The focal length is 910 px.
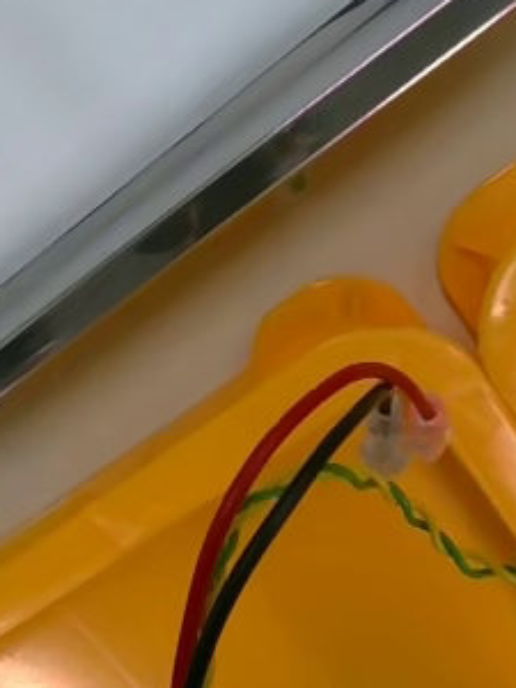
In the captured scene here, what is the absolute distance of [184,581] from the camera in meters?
0.293

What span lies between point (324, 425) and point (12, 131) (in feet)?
0.377

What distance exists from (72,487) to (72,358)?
44mm

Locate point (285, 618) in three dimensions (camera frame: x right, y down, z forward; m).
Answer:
(0.009, 0.090, 0.299)

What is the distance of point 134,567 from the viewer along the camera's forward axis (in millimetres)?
290

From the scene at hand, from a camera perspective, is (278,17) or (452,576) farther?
(452,576)

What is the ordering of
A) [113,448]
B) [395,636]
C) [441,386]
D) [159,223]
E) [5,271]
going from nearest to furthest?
[441,386] → [159,223] → [5,271] → [113,448] → [395,636]

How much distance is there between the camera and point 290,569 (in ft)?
0.960

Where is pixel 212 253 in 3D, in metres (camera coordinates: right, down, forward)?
(-0.013, -0.026, 0.259)

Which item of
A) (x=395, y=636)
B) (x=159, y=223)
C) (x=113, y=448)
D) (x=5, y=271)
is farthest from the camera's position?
(x=395, y=636)

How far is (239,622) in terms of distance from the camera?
0.298 m

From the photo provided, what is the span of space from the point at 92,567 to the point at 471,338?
0.414ft

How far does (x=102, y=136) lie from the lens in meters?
0.241

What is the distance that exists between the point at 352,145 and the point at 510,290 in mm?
75

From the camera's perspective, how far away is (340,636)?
0.302 meters

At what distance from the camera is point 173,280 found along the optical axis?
26.1 cm

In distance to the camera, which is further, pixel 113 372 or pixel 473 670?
pixel 473 670

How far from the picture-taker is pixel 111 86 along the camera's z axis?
0.237 meters

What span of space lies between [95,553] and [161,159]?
10.5 cm

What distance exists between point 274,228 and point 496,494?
0.312 feet

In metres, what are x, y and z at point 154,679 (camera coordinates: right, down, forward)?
(-0.035, 0.115, 0.306)

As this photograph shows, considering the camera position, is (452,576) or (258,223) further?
(452,576)

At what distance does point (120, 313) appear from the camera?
26.4 cm
